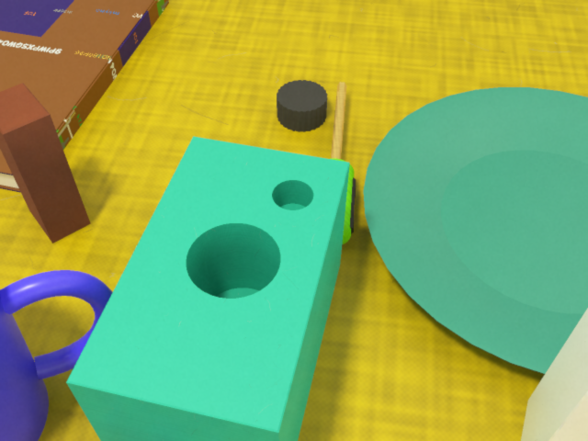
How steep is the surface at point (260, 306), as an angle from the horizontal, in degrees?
0 degrees
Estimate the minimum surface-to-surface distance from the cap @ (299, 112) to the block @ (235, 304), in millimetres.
98 mm
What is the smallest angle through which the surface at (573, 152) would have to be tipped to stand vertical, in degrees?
69 degrees
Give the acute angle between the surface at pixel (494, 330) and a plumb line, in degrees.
73 degrees
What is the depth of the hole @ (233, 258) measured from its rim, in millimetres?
46 mm
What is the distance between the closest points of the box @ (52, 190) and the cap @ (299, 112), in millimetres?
135 mm
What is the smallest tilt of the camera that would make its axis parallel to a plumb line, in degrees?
41 degrees
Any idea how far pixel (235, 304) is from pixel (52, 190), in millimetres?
144 mm
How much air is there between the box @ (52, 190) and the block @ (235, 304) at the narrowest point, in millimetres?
68 mm
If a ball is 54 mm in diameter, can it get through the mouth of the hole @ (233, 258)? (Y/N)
N
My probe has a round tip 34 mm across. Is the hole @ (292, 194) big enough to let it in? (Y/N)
N
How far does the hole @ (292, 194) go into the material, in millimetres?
15 mm
